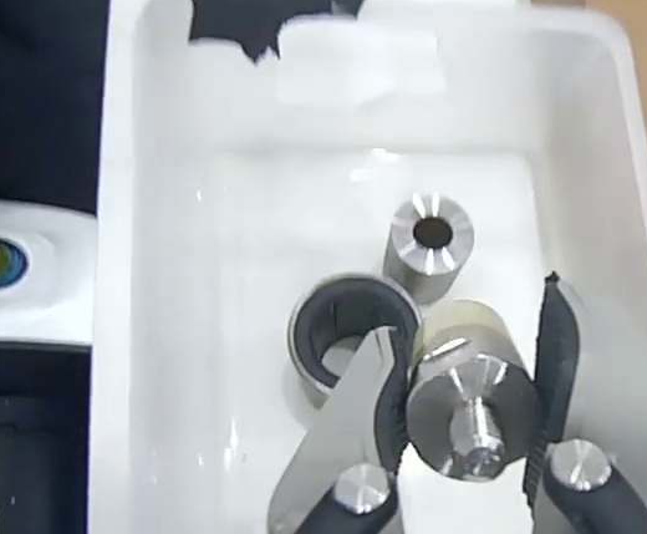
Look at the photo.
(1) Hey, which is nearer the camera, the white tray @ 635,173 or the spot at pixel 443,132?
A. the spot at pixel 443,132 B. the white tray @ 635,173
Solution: B.
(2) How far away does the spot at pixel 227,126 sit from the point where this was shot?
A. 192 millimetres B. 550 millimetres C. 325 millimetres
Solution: C.
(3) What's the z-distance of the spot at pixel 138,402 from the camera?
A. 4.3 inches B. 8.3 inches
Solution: B.
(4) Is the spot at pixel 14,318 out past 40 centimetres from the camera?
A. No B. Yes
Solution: B.
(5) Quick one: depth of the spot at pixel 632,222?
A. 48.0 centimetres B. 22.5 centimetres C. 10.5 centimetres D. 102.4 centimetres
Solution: B.
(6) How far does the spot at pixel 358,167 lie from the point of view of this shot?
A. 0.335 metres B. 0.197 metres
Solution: A.
